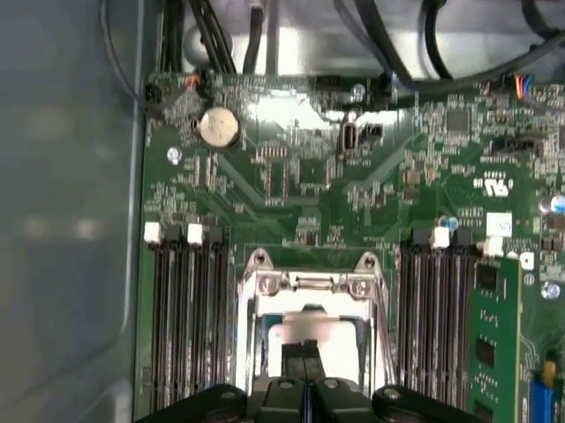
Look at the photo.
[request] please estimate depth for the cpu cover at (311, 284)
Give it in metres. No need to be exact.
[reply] 0.17 m.
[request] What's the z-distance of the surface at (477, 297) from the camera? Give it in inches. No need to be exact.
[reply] The surface at (477, 297) sits about 7 in away.
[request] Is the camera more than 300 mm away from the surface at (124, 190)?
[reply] No.
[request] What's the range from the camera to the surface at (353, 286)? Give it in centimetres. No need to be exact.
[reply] Looks like 17 cm.
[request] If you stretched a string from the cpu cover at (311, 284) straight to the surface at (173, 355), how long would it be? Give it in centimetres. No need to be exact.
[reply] Roughly 8 cm.
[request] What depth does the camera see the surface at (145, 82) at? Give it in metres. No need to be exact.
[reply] Estimated at 0.18 m.
